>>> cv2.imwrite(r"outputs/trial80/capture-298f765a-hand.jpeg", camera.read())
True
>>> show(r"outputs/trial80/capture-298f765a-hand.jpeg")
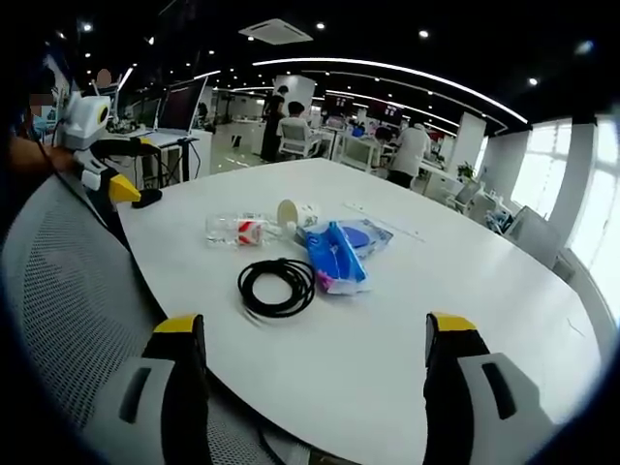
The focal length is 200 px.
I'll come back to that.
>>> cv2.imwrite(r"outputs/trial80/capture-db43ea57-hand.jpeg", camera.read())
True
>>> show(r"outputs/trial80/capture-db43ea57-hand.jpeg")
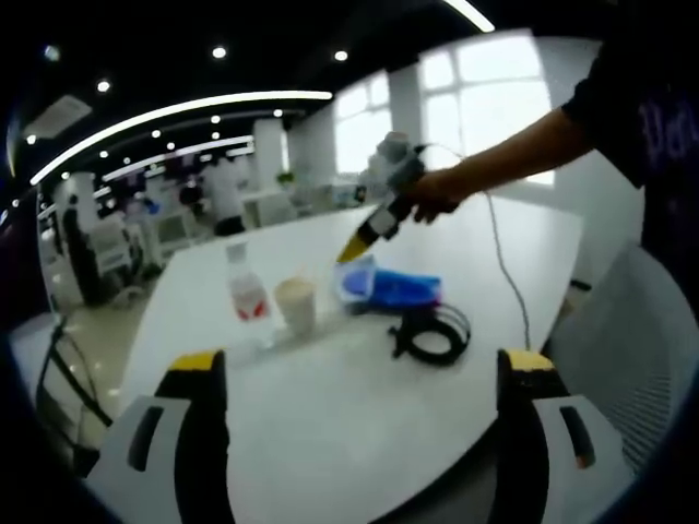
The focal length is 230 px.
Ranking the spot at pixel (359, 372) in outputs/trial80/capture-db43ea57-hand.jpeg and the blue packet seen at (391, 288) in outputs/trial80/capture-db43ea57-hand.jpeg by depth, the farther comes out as the blue packet seen at (391, 288) in outputs/trial80/capture-db43ea57-hand.jpeg.
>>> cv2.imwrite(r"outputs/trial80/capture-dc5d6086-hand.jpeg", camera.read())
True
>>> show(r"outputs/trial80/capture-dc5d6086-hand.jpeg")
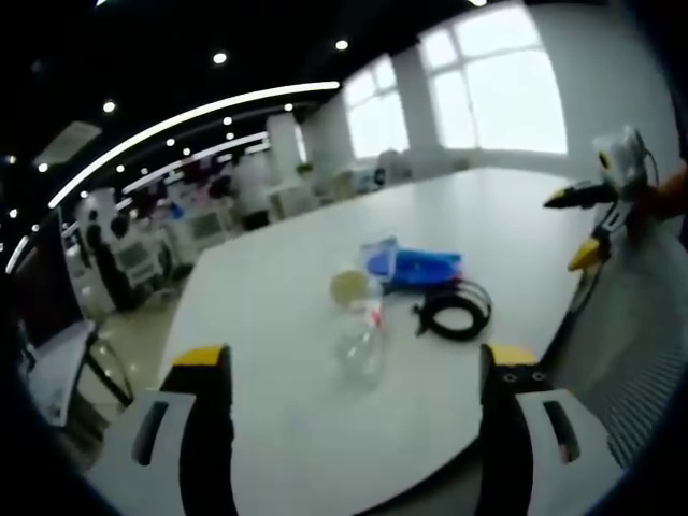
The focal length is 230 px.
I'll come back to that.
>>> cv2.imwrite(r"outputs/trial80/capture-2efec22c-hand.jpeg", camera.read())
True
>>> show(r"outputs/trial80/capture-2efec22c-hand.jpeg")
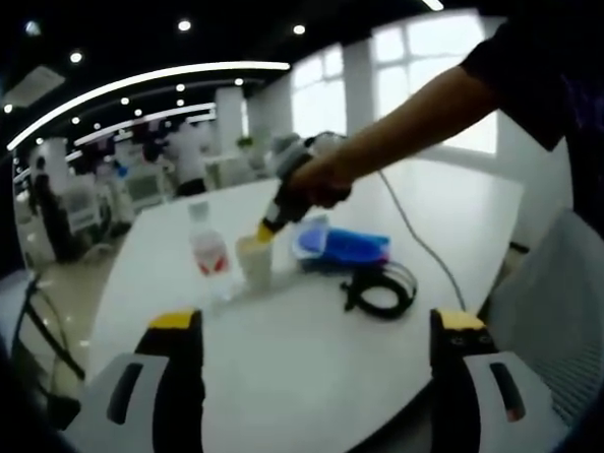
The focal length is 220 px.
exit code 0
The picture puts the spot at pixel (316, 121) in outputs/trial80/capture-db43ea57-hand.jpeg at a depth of 190.8 in.
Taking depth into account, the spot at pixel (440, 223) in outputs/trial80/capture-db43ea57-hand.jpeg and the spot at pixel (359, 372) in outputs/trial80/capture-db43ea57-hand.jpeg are 33.7 in apart.
